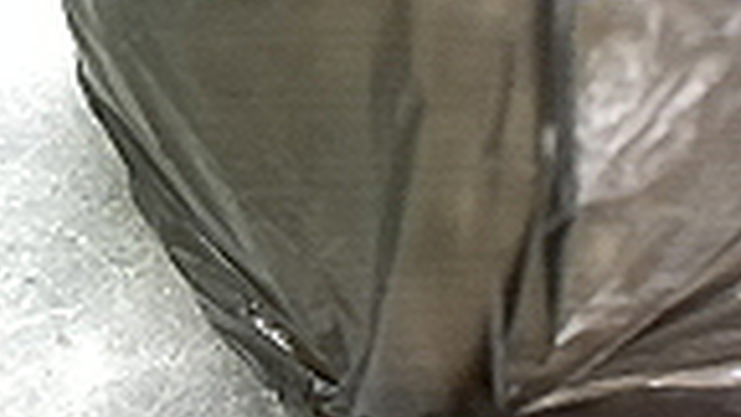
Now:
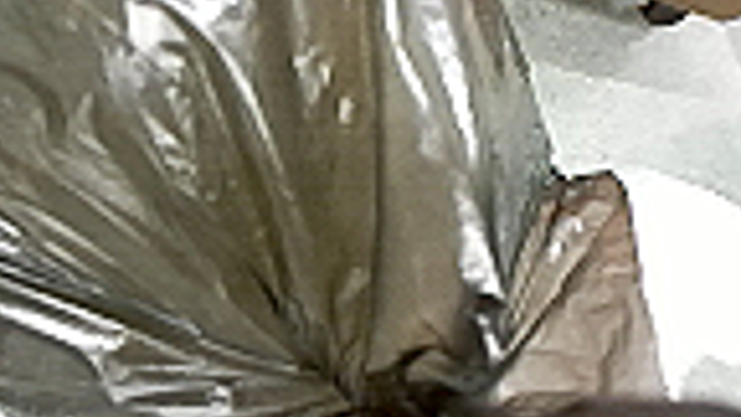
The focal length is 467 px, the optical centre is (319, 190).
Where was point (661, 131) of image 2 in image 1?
out of view
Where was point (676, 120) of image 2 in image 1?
out of view
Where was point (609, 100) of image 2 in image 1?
out of view
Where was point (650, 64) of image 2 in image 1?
out of view
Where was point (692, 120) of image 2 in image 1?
out of view
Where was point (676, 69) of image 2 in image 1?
out of view
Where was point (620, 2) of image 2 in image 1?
out of view
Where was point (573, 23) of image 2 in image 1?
out of view
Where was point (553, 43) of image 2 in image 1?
out of view
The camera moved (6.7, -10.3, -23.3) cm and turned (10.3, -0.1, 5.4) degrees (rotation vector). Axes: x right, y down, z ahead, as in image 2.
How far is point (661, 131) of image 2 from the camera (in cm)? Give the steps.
In image 1: out of view, so can't triangulate
Depth by eye: about 100.4 cm
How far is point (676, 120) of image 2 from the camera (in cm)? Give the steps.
In image 1: out of view, so can't triangulate
Depth by eye: about 104.7 cm
